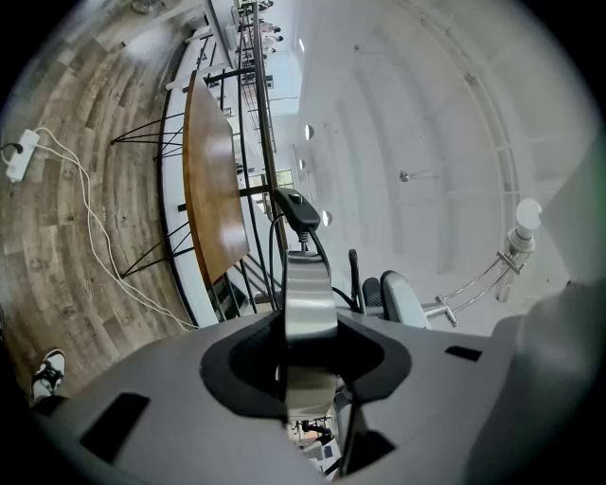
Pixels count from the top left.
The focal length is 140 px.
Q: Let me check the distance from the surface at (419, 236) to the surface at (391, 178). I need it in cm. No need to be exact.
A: ~156 cm
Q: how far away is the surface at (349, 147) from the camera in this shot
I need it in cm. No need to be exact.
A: ~422 cm
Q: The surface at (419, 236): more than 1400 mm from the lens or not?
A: yes
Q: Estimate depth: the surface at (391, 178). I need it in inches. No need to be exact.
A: ~119 in
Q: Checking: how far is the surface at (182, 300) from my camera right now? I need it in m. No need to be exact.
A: ~0.98 m
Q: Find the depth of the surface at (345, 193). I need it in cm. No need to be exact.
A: ~524 cm
